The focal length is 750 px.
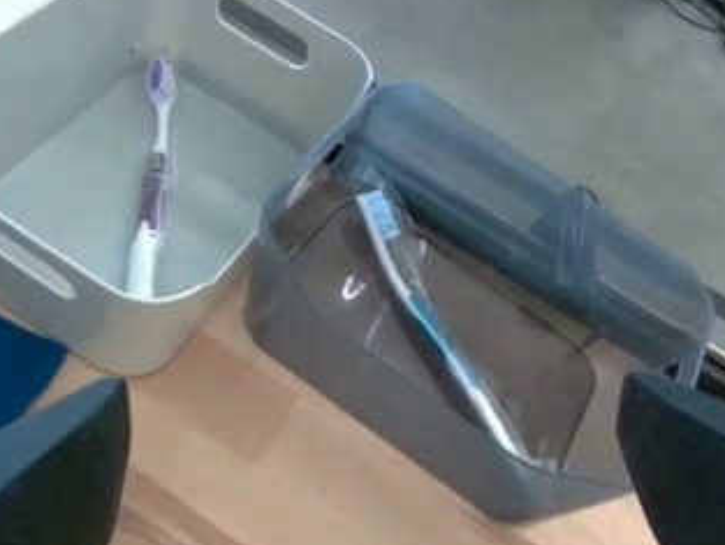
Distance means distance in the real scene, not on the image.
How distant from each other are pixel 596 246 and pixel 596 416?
0.089m

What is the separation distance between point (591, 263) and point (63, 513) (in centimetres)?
36.9

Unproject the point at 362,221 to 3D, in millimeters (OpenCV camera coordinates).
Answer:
(-1, -28, 413)

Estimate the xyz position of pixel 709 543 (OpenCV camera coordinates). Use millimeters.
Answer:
(40, 32, 89)

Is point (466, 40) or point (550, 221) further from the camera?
point (466, 40)

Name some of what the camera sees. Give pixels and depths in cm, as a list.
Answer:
- white bin [130, 140]: 40.5 cm
- grey bin [499, 349]: 41.0 cm

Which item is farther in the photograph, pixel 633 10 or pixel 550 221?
pixel 633 10

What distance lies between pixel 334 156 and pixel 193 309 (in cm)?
12.3

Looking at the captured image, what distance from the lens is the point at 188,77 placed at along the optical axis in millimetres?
439

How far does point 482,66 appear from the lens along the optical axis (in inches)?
83.70

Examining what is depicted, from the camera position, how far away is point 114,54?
40.4 centimetres

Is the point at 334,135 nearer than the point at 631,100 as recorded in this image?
Yes

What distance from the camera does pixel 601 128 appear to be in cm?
214.0

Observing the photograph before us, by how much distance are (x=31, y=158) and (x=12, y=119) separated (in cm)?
3.0

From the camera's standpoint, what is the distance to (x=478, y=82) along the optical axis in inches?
81.81

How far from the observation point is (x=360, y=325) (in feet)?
1.270

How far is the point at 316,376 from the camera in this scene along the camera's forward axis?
354 mm

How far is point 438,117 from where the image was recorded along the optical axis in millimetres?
381
